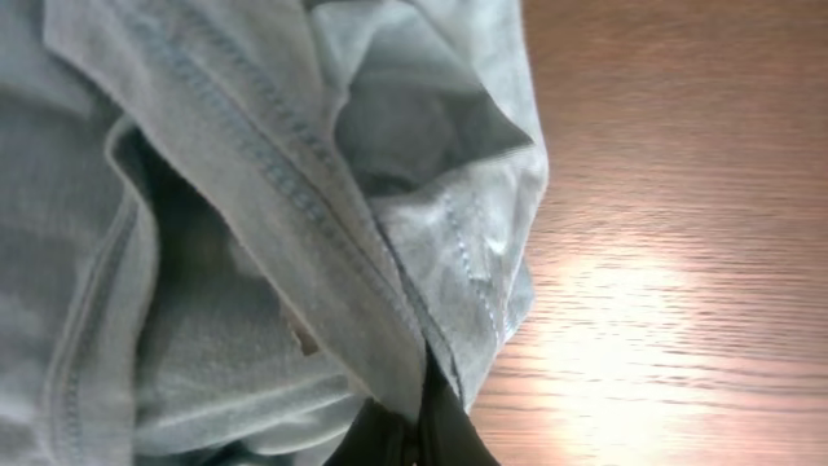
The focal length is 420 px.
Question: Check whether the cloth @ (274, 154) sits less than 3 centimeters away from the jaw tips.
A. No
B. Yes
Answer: A. No

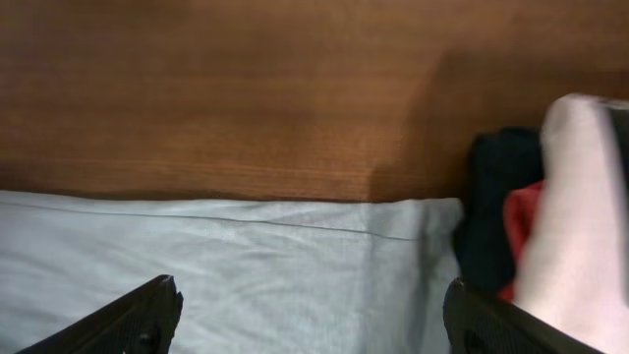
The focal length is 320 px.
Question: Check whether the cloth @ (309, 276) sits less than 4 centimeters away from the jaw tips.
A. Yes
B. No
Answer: B. No

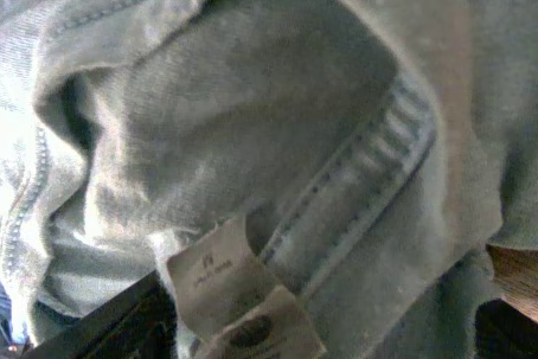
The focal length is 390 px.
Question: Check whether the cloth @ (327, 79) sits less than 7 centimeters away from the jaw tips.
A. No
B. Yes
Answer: B. Yes

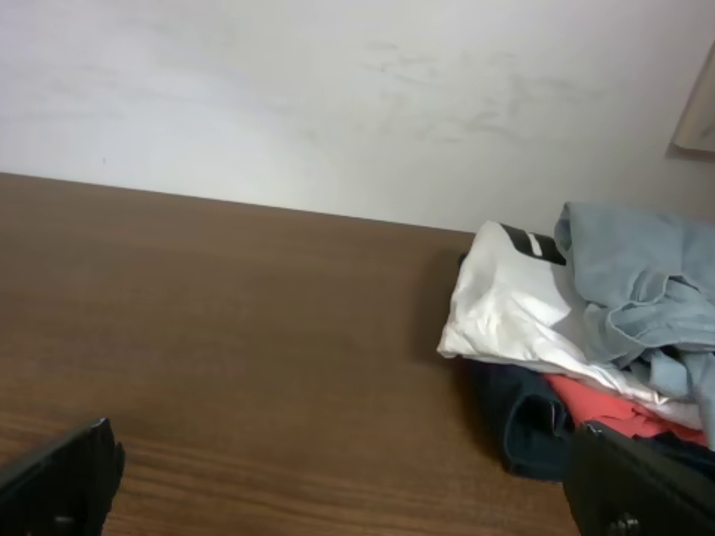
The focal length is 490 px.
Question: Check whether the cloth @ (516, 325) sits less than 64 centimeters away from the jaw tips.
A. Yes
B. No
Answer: A. Yes

